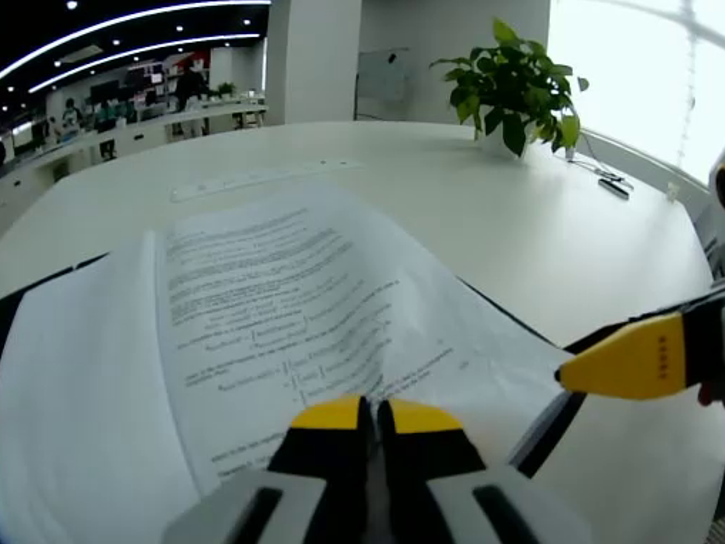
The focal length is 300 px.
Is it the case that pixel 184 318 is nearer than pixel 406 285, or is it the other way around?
pixel 184 318

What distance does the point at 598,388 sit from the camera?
0.230 feet

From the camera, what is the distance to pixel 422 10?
7.093 feet

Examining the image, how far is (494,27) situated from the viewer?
1.804 ft

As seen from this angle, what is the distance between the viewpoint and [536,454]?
0.10 metres

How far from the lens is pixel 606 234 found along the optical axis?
12.76 inches

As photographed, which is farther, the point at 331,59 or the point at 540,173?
the point at 331,59

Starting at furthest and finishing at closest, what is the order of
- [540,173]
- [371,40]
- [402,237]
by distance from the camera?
1. [371,40]
2. [540,173]
3. [402,237]

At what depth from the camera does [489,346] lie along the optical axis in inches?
5.80

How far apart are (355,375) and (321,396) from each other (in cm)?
1.9

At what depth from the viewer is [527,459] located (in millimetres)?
101

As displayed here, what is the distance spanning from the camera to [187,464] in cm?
8.7

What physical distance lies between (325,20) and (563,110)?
97.20 inches

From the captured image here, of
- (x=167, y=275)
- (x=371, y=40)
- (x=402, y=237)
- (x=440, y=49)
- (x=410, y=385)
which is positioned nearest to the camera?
(x=410, y=385)

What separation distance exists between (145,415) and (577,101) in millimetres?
2503

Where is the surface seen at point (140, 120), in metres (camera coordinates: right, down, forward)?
(-2.833, -1.864, 2.635)

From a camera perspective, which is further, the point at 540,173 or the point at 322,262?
the point at 540,173

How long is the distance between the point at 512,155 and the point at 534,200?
12.56 inches

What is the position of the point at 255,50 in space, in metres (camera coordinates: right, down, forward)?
(-2.418, -4.822, 4.954)

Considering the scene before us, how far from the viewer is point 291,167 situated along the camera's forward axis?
446 mm

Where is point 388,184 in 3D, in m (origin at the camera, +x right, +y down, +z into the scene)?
(0.034, -0.118, 0.390)

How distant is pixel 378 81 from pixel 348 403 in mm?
3488

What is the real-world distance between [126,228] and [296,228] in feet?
0.71
